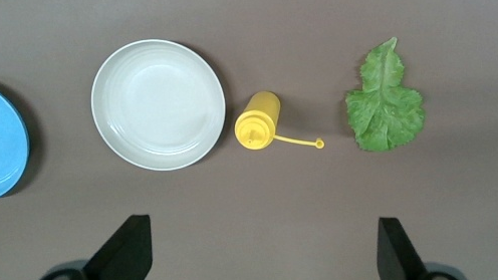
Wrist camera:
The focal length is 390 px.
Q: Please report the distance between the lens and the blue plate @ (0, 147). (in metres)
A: about 0.589 m
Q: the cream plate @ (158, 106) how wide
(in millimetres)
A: about 196 mm
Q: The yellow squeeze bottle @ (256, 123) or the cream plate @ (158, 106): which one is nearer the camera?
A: the yellow squeeze bottle
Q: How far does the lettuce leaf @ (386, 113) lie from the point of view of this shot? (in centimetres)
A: about 57.8 cm
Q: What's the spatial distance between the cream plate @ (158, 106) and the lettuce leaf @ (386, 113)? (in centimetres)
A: about 34.4 cm
